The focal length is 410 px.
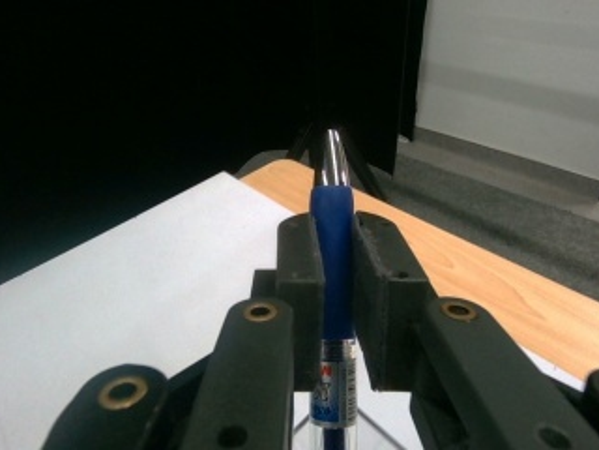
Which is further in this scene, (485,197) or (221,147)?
(485,197)

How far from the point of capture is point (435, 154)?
1.814m

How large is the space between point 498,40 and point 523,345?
1460mm

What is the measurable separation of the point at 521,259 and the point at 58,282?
1288 millimetres

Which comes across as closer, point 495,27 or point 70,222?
point 70,222

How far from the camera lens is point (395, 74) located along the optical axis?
1220mm

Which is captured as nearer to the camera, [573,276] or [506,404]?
[506,404]

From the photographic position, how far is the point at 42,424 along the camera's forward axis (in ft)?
0.902

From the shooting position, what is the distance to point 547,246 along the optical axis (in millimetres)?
1310

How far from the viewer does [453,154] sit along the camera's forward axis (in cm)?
179.8

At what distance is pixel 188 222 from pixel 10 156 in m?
0.546

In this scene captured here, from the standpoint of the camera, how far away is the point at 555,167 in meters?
1.524

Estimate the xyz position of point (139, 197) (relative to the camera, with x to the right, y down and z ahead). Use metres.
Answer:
(-0.400, -0.068, 1.009)

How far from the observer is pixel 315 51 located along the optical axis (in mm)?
1317

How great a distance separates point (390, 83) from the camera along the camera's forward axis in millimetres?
1250

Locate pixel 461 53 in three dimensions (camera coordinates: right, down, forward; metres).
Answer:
(0.625, -0.661, 1.567)

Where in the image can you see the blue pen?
(332, 214)

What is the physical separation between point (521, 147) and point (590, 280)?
0.612 metres
